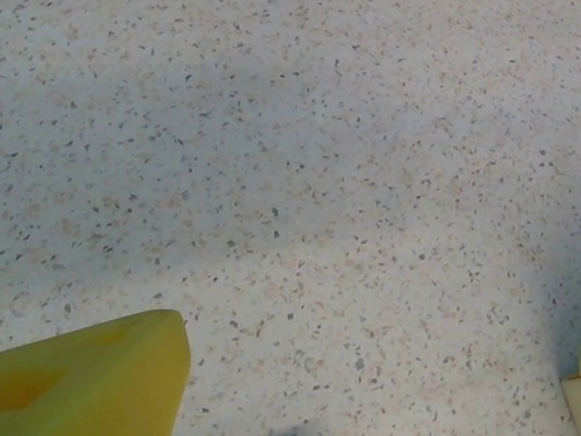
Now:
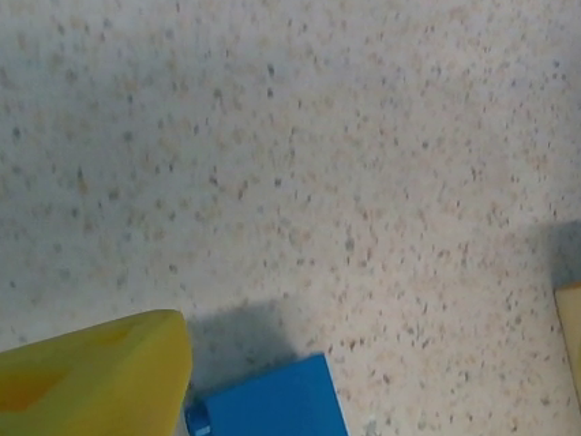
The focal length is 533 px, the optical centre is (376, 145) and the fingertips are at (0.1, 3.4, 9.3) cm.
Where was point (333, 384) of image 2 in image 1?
out of view
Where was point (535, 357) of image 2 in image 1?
out of view
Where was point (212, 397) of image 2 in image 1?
out of view
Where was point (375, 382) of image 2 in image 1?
out of view
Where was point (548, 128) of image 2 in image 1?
[540, 218]
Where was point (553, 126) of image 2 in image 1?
[544, 215]
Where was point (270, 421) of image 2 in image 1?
out of view
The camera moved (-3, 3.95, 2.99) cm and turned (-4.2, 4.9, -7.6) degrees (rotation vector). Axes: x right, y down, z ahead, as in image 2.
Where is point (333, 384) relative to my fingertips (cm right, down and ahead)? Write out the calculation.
In image 1: out of view, so can't triangulate
Depth by eye: about 16.9 cm
Right of the camera = (x - centre x) * depth / focal length = (333 - 376) * 16.9 / 533 = -1.4 cm
Down from the camera = (y - centre y) * depth / focal length = (384 - 145) * 16.9 / 533 = 7.6 cm
Offset = (right, down, depth) - fingertips = (-1.4, 7.6, 16.9) - (0.1, 3.4, 9.3) = (-1.5, 4.2, 7.6) cm
Would the fingertips close on that exact spot? no
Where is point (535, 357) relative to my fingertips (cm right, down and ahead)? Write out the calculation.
In image 1: out of view, so can't triangulate
Depth by eye: about 23.6 cm
Right of the camera = (x - centre x) * depth / focal length = (535 - 376) * 23.6 / 533 = 7.0 cm
Down from the camera = (y - centre y) * depth / focal length = (357 - 145) * 23.6 / 533 = 9.4 cm
Offset = (right, down, depth) - fingertips = (7.0, 9.4, 23.6) - (0.1, 3.4, 9.3) = (6.9, 6.0, 14.3) cm
Would the fingertips close on that exact spot? no
